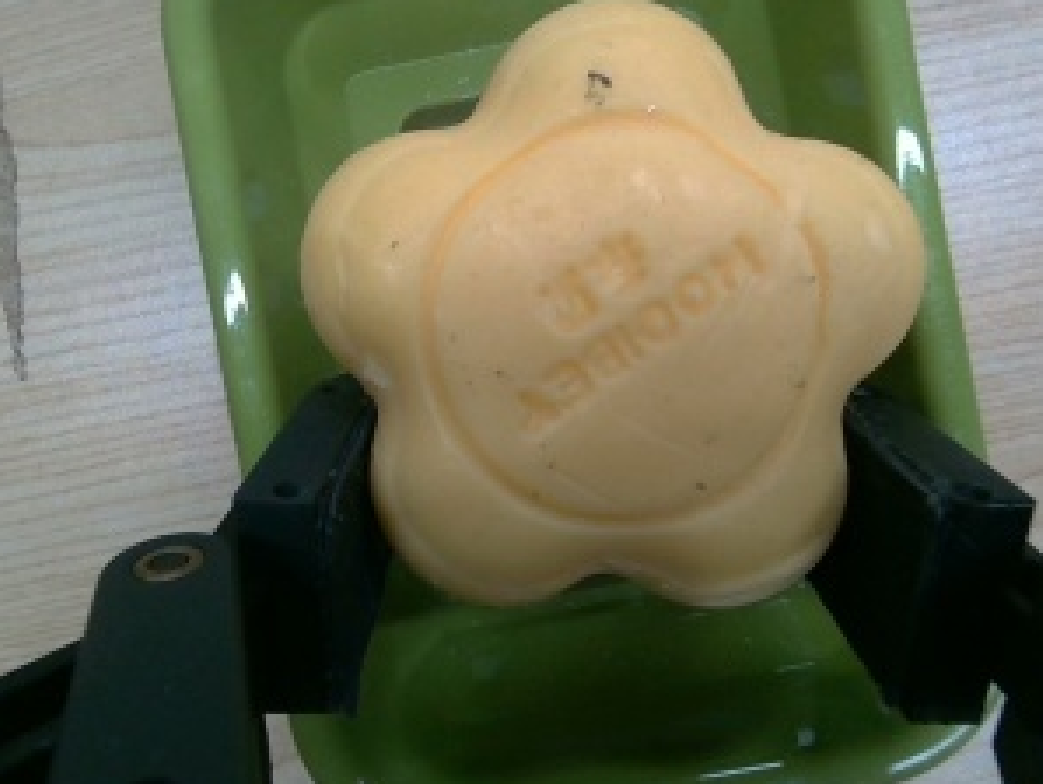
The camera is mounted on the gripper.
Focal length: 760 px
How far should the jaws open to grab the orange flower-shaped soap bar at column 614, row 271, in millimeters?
Just about 54 millimeters.
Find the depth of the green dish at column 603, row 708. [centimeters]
11.4 centimeters or so.
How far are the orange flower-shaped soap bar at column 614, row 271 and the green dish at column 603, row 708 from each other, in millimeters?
roughly 79 millimeters
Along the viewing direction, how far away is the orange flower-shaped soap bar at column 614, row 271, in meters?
The orange flower-shaped soap bar at column 614, row 271 sits about 0.059 meters away.
